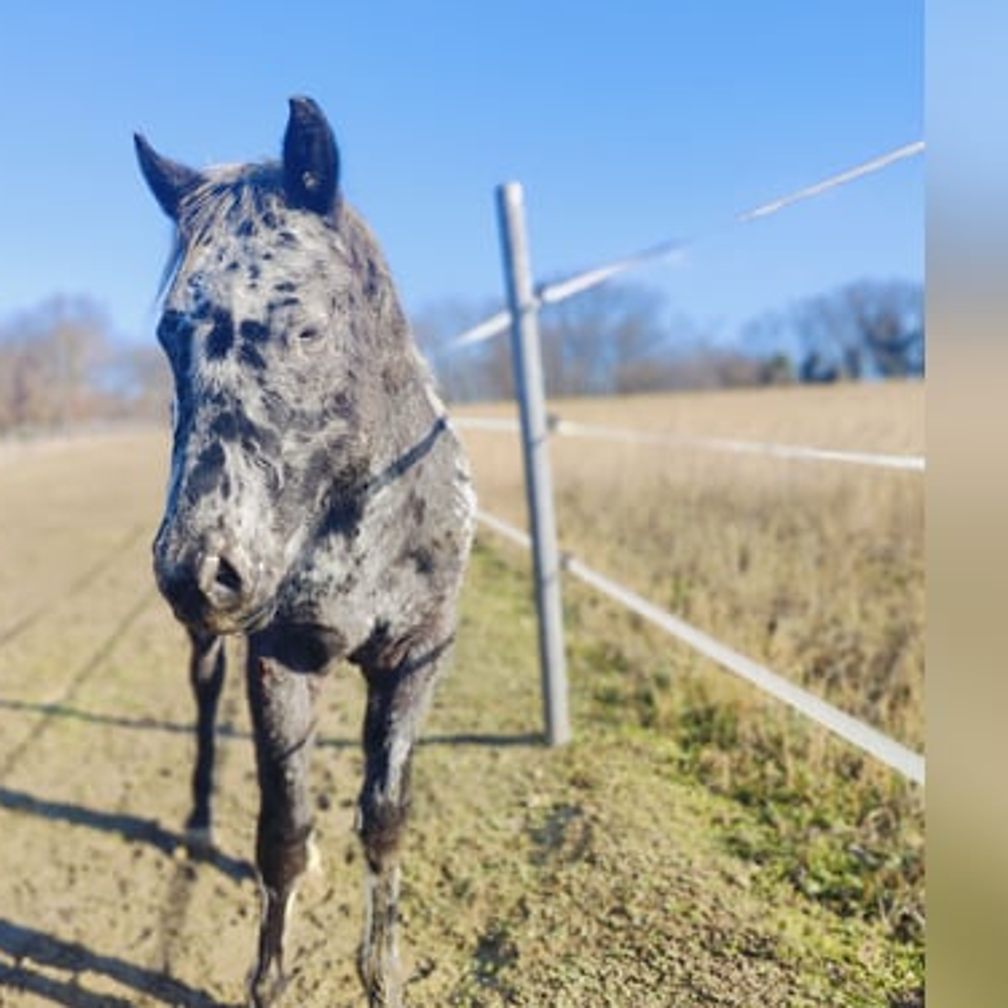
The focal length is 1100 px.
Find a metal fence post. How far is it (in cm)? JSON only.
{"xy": [534, 462], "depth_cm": 321.7}
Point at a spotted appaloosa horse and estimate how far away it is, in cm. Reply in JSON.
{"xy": [304, 534], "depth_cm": 151.4}
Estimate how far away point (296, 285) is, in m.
1.49
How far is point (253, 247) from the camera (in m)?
1.50
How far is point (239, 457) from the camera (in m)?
1.41
